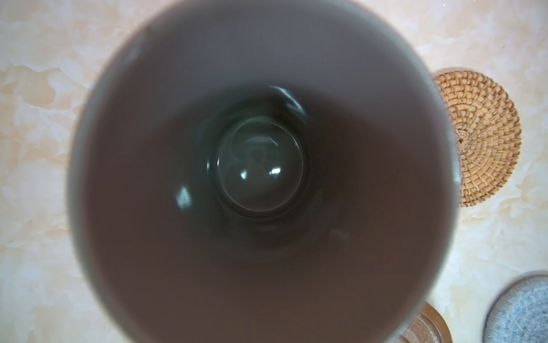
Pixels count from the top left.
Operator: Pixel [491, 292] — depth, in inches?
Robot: ~6.9 inches
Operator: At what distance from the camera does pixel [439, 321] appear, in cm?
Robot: ~16.2 centimetres
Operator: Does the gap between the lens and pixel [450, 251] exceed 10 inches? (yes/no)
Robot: no
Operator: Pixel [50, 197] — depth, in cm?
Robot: ~14.9 centimetres
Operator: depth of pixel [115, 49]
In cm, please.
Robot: ~14.9 centimetres
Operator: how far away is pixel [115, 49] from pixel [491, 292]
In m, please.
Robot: ~0.378 metres
